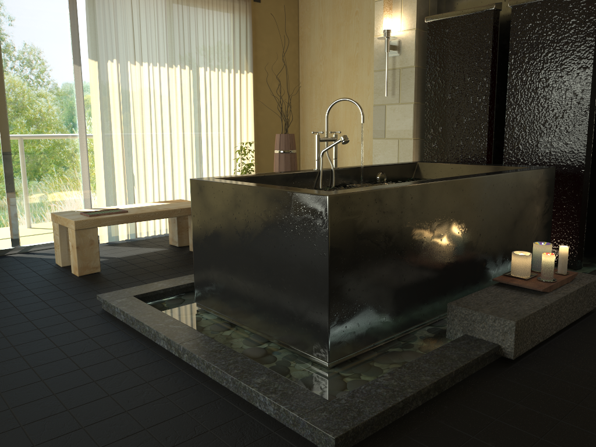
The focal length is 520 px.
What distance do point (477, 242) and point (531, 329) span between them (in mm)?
669

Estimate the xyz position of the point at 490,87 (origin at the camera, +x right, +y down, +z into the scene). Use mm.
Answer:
(1487, -994, 3988)

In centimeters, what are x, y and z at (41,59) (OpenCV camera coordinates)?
(-216, -131, 433)

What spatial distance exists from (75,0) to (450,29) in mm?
3185

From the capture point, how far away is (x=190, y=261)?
4038 millimetres

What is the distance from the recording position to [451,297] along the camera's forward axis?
8.94 feet

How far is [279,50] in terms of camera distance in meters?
5.78

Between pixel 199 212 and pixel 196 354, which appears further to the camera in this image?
pixel 199 212

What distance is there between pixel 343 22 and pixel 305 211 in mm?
3878

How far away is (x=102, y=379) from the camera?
2.12 meters

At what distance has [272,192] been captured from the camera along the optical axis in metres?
2.28

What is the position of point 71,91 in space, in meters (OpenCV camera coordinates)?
(-1.98, -1.09, 4.53)

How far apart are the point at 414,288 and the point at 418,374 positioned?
0.59 m

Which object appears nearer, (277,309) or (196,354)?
(196,354)

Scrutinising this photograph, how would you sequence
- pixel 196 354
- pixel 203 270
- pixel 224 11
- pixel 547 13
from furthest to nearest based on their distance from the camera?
pixel 224 11
pixel 547 13
pixel 203 270
pixel 196 354

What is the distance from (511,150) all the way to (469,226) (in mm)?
1455

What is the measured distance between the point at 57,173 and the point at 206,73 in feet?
5.61

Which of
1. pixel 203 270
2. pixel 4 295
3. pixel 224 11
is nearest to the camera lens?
pixel 203 270

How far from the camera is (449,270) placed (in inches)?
106

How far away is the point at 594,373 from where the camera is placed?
6.99 feet

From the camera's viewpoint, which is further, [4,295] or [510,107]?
[510,107]

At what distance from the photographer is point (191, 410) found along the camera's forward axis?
188 cm

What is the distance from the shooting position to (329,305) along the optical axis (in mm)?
2099
